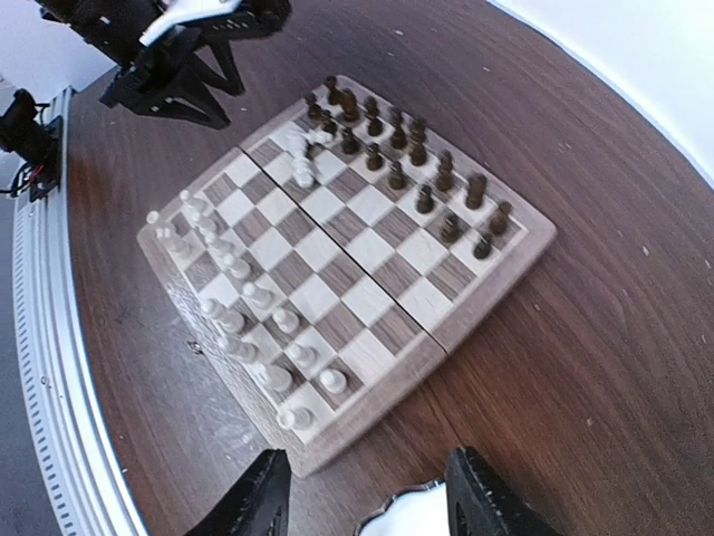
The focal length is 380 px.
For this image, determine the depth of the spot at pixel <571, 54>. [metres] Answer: 0.411 metres
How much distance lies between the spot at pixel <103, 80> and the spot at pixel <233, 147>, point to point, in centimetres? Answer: 43.0 centimetres
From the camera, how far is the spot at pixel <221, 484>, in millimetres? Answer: 265 millimetres
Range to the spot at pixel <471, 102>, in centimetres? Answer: 38.7 centimetres
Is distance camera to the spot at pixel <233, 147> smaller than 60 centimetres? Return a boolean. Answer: true
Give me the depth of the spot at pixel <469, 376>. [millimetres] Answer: 278 millimetres
